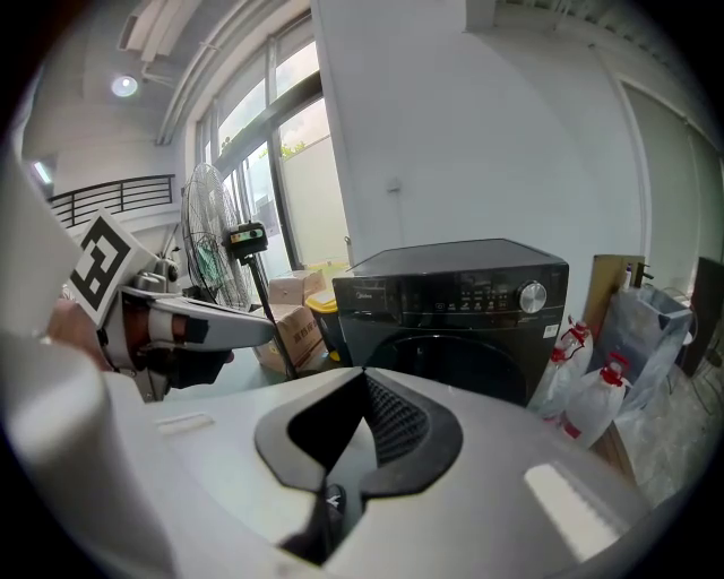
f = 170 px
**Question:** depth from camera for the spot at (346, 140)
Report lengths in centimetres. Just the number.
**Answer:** 98.7

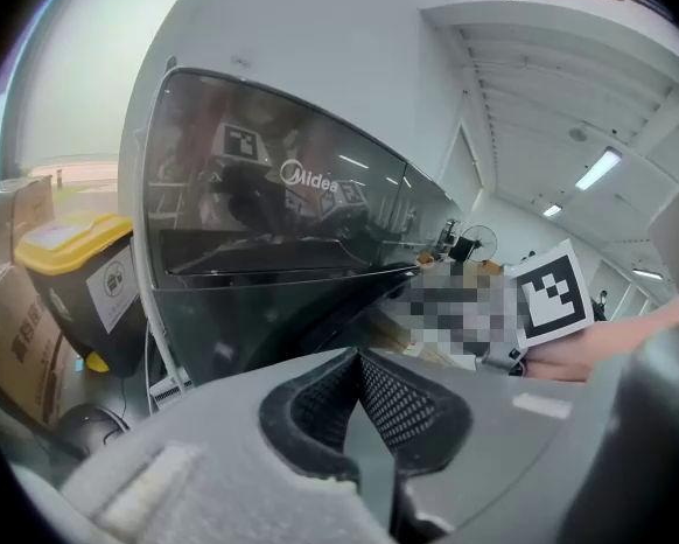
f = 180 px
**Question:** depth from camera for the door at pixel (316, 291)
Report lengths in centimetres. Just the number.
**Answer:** 17.7

